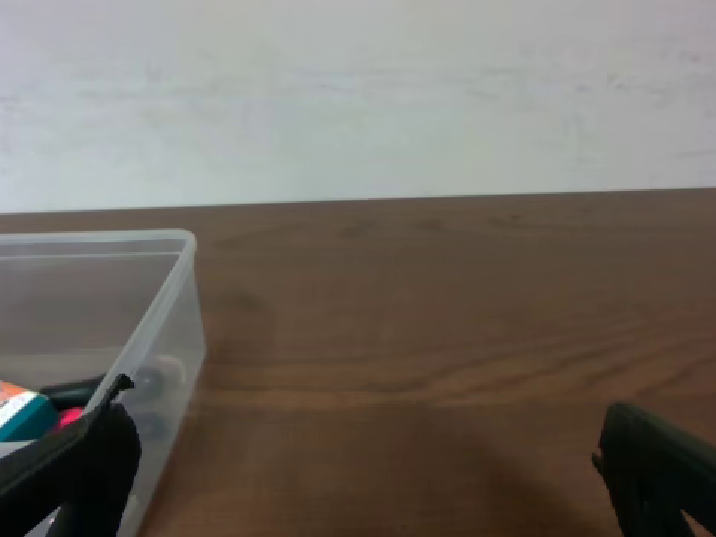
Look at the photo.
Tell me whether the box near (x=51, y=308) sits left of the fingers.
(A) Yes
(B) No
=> (A) Yes
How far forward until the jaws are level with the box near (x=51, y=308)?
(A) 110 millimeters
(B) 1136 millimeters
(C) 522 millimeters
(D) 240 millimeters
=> (D) 240 millimeters
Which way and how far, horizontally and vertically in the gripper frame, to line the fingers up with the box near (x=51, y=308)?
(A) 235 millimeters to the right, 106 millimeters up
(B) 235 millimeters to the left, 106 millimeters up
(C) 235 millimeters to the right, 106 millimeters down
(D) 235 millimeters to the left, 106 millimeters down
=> (D) 235 millimeters to the left, 106 millimeters down
